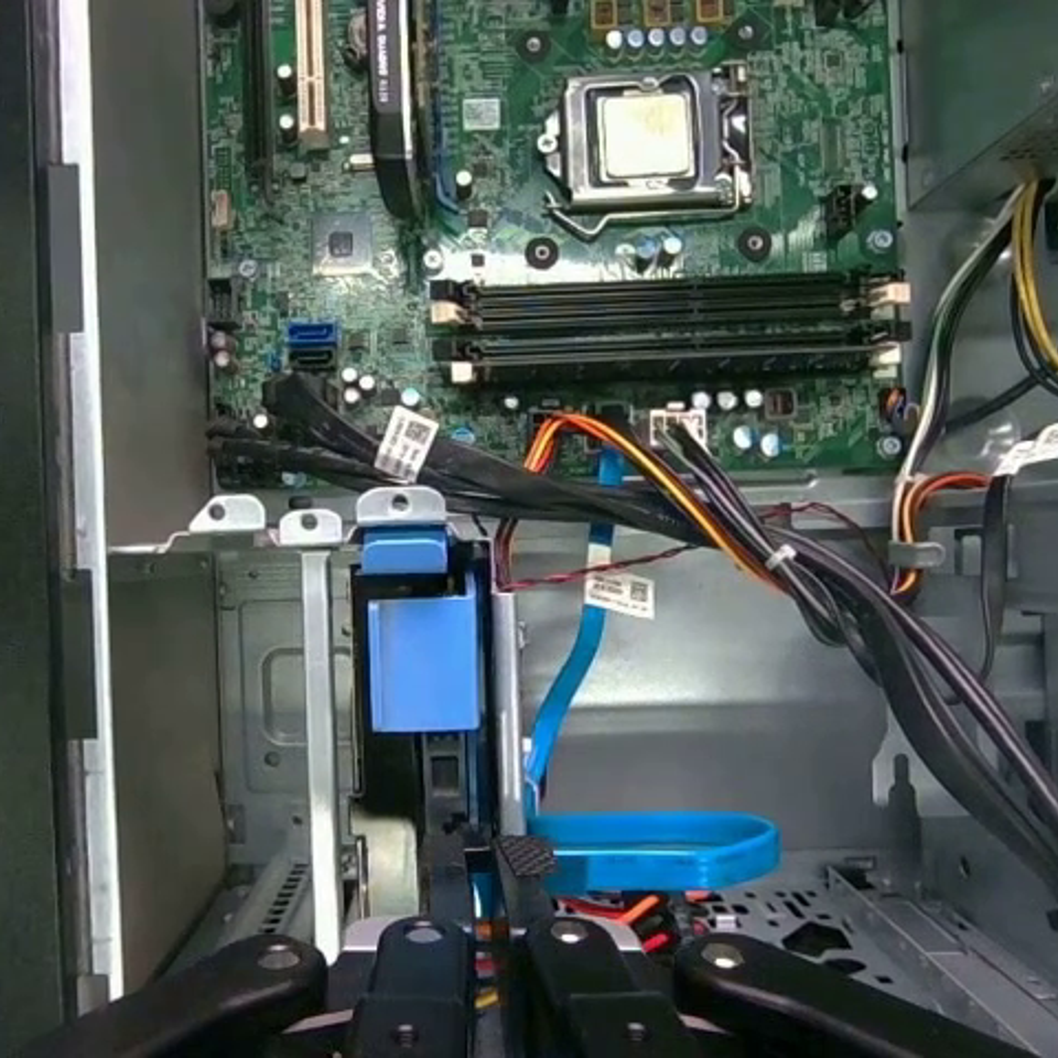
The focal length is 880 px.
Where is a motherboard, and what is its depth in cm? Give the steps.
Pixel: (497, 214)
Endpoints: (208, 235), (898, 235)
Span in the image = 898 - 208 = 690 px
Physical span ~ 24.5 cm
Distance from the camera = focal length * physical span / span in the image = 880 * 24.5 / 690 = 31.2 cm
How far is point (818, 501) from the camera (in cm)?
31.5
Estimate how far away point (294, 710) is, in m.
0.326
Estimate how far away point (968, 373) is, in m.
0.313
